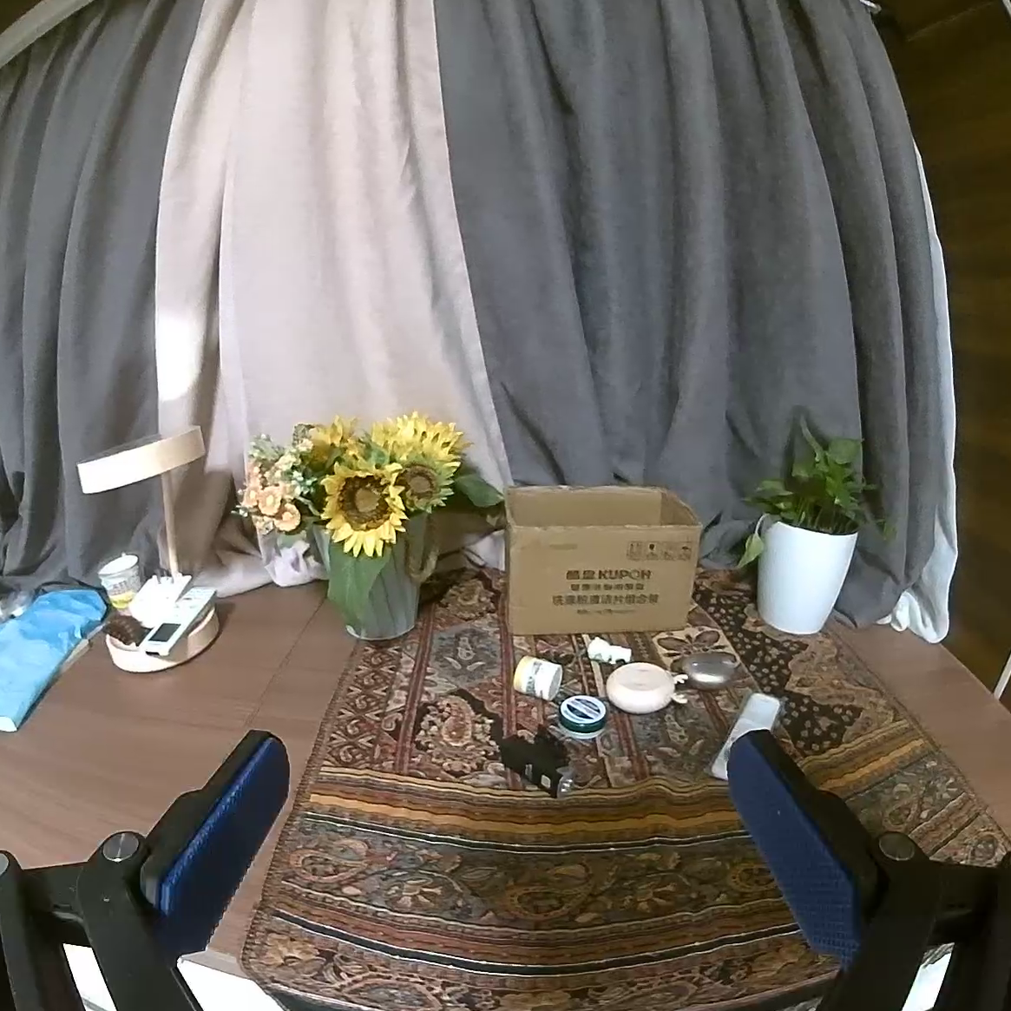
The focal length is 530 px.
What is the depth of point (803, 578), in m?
0.608
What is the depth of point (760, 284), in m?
0.590
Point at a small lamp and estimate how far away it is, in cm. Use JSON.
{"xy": [149, 456], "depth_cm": 48.3}
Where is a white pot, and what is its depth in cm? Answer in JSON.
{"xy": [805, 567], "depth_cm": 60.0}
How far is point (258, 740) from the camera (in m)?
0.095
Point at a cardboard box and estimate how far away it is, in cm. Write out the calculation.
Pixel: (598, 559)
Endpoints: (507, 560), (697, 560)
Size in pixels = 697 - 507 = 190 px
Actual size: about 22.8 cm
Distance = focal length * actual size / size in pixels = 530 * 22.8 / 190 = 63.6 cm
